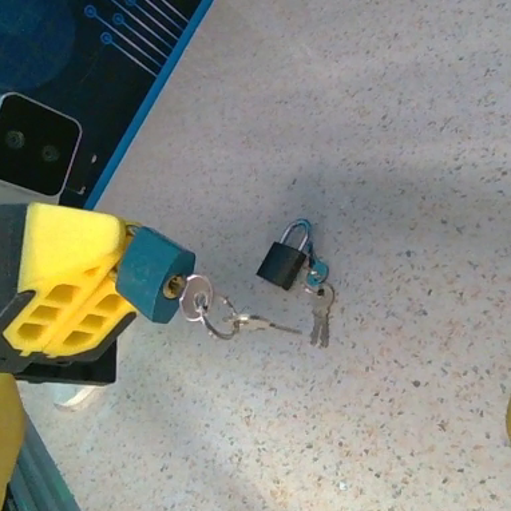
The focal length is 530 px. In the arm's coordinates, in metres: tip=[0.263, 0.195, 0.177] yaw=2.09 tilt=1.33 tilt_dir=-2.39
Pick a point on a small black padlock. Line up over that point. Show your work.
Small black padlock: at (288, 260)
Spot straight below the gripper: right of the image
Gap right in the image ~ -0.115 m
Gap up in the image ~ 0.182 m
Image right, in the arm's axes = (cos(yaw), sin(yaw)) = (cos(2.09), sin(2.09)) = (-0.496, 0.868)
Image up, in the arm's axes = (-sin(yaw), cos(yaw)) = (-0.868, -0.496)
Move = gap right * image right + gap up * image up = -0.115 * (-0.496, 0.868) + 0.182 * (-0.868, -0.496) = (-0.101, -0.190) m
New position = tip + move = (0.263, 0.195) + (-0.101, -0.190) = (0.162, 0.005) m
Distance to move = sqrt((-0.101)**2 + (-0.190)**2) = 0.215 m
Lined up to begin with (within 0.02 m)? 0.215 >= 0.02, so no
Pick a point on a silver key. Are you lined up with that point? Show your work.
Silver key: at (189, 294)
Spot straight below the gripper: right of the image
Gap right in the image ~ -0.043 m
Gap up in the image ~ 0.051 m
Image right, in the arm's axes = (cos(yaw), sin(yaw)) = (cos(2.09), sin(2.09)) = (-0.496, 0.868)
Image up, in the arm's axes = (-sin(yaw), cos(yaw)) = (-0.868, -0.496)
Move = gap right * image right + gap up * image up = -0.043 * (-0.496, 0.868) + 0.051 * (-0.868, -0.496) = (-0.023, -0.063) m
New position = tip + move = (0.263, 0.195) + (-0.023, -0.063) = (0.240, 0.132) m
Distance to move = sqrt((-0.023)**2 + (-0.063)**2) = 0.067 m
Lined up (within 0.02 m)? 0.067 >= 0.02, so no
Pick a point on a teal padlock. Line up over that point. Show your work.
Teal padlock: at (151, 272)
Spot straight below the gripper: right of the image
Gap right in the image ~ -0.053 m
Gap up in the image ~ 0.060 m
Image right, in the arm's axes = (cos(yaw), sin(yaw)) = (cos(2.09), sin(2.09)) = (-0.496, 0.868)
Image up, in the arm's axes = (-sin(yaw), cos(yaw)) = (-0.868, -0.496)
Move = gap right * image right + gap up * image up = -0.053 * (-0.496, 0.868) + 0.060 * (-0.868, -0.496) = (-0.026, -0.076) m
New position = tip + move = (0.263, 0.195) + (-0.026, -0.076) = (0.237, 0.119) m
Distance to move = sqrt((-0.026)**2 + (-0.076)**2) = 0.080 m
Lined up to begin with (within 0.02 m)? 0.080 >= 0.02, so no
